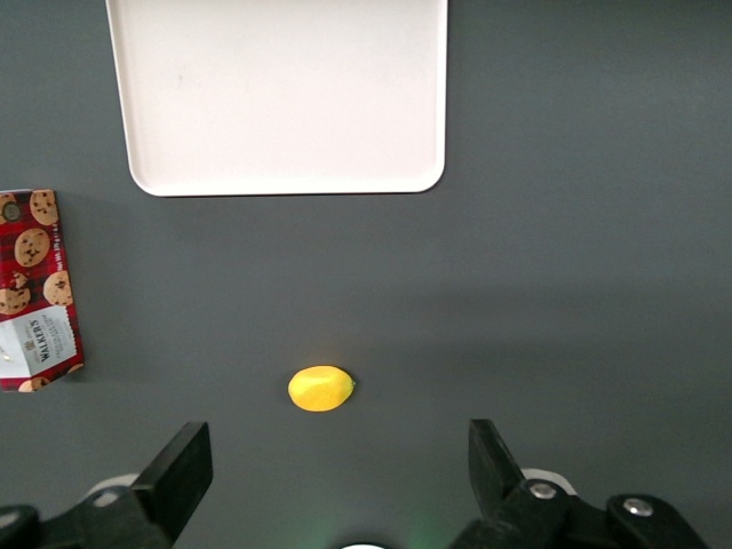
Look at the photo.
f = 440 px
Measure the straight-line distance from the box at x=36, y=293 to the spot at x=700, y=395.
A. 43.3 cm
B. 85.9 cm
B
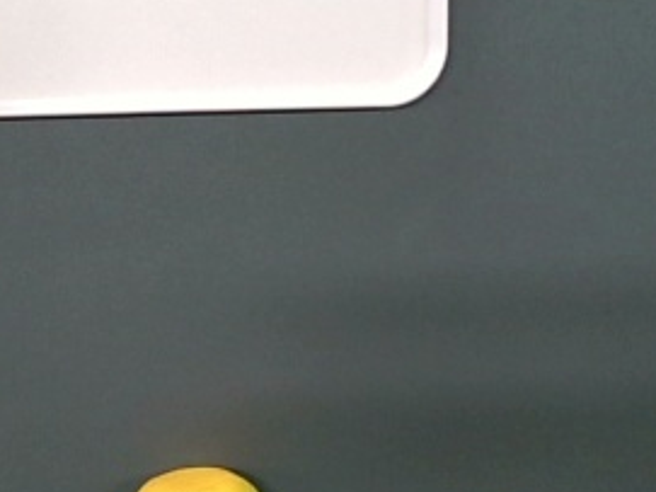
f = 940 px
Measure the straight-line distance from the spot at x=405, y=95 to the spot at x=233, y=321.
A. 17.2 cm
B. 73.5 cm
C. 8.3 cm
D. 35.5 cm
A
